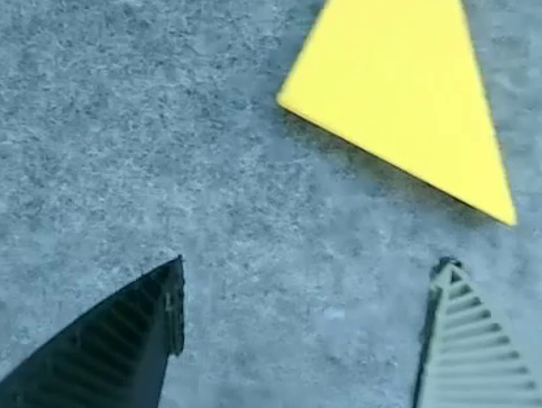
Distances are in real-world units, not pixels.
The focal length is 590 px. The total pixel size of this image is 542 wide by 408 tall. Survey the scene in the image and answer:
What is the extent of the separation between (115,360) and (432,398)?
0.05 m

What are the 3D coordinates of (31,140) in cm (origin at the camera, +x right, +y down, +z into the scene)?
(-6.9, -1.8, 16.5)

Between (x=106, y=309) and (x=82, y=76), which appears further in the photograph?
(x=82, y=76)

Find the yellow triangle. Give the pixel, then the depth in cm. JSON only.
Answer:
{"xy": [406, 45], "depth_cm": 14.8}

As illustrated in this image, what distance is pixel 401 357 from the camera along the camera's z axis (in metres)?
0.18

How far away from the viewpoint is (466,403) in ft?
0.29

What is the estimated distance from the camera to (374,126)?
0.15 meters

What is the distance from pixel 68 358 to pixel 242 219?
82 millimetres

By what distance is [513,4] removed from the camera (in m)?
0.15

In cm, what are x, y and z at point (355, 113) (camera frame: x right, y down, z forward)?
(2.2, -2.3, 15.3)

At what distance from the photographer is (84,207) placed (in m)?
0.17

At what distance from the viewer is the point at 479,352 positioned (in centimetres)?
9.9

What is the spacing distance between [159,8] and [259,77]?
3.2 cm

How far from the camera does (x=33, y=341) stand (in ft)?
0.61

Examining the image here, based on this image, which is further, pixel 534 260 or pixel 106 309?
pixel 534 260

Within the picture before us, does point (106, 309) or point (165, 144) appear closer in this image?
point (106, 309)

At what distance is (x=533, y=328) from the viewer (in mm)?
177

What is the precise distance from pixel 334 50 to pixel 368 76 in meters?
0.01
